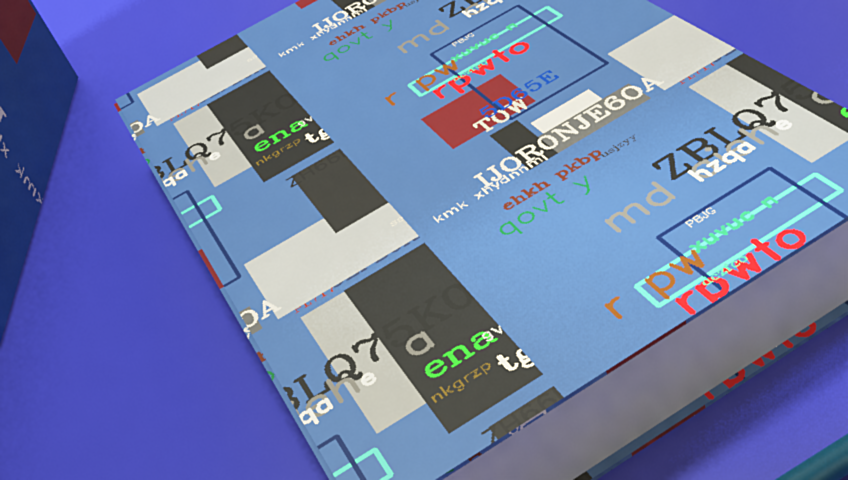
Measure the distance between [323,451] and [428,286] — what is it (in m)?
0.039

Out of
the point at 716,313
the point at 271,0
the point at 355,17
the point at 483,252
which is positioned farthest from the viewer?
the point at 271,0

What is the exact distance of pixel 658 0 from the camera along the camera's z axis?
11.83 inches

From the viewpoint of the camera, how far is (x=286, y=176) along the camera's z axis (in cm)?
25.1

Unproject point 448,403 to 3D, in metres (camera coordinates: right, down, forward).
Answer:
(0.004, 0.027, 0.186)

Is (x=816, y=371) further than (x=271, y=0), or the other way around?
(x=271, y=0)

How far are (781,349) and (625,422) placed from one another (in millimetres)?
33

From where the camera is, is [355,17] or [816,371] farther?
[355,17]

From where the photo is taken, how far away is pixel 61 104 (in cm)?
35.4

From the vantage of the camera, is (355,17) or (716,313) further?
(355,17)

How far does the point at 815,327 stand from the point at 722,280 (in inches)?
1.09

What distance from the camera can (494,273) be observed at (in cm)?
20.6

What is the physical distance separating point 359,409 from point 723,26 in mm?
151

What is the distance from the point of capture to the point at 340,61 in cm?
28.1

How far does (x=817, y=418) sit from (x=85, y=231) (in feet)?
0.654

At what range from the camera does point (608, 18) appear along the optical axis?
0.257 m

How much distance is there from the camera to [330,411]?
193 mm

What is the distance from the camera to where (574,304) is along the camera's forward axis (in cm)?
19.4

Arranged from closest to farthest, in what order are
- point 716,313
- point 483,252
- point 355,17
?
1. point 716,313
2. point 483,252
3. point 355,17

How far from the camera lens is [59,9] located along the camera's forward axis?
0.424 meters

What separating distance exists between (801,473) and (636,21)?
0.116 meters

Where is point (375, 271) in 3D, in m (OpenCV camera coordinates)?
(-0.009, 0.006, 0.217)

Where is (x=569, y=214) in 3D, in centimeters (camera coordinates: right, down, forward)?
(2.8, -0.5, 21.2)
